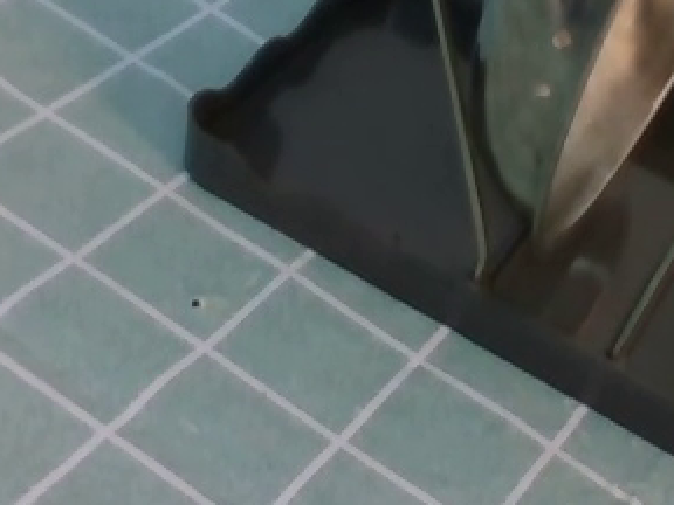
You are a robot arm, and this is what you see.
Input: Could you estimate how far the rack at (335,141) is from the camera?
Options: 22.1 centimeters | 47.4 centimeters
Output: 47.4 centimeters
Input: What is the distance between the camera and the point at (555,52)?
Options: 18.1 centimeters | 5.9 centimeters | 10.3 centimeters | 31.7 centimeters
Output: 31.7 centimeters
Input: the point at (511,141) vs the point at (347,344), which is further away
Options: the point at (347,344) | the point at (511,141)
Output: the point at (347,344)
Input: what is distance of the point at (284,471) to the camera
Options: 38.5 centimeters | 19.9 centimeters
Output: 38.5 centimeters
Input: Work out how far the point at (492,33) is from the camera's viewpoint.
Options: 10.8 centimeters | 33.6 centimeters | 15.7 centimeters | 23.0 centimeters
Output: 33.6 centimeters
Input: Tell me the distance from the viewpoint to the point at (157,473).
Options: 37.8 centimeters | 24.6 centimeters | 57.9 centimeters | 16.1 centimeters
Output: 37.8 centimeters
